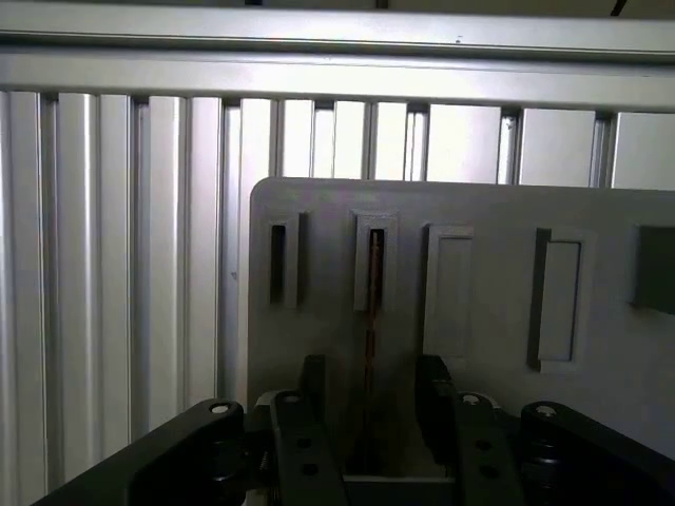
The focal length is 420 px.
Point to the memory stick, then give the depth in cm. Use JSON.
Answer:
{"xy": [374, 276], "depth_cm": 15.7}

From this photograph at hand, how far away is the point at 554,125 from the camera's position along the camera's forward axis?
17.3cm

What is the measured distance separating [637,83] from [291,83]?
14.4 cm

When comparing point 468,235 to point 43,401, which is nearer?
point 468,235

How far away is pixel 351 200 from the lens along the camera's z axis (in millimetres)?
168

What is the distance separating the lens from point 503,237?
16.9 cm

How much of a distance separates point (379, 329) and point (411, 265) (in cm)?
3.0

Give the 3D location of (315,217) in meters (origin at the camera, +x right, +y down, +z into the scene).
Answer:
(-0.009, -0.016, 0.169)

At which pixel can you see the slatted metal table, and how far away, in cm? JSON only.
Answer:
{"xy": [117, 233], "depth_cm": 18.2}

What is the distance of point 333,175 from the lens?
177 mm

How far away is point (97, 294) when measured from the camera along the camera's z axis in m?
0.185

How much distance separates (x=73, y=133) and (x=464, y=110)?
16.8 cm

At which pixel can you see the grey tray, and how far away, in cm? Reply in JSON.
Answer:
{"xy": [485, 206], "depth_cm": 16.8}

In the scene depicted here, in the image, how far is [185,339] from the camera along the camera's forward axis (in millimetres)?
186

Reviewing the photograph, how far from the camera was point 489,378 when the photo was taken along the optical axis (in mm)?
175

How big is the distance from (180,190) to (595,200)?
0.173m

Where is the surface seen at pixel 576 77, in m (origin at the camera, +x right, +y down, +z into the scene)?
(0.099, -0.075, 0.171)

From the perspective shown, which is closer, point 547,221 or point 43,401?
point 547,221

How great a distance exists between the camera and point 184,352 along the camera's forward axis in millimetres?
186
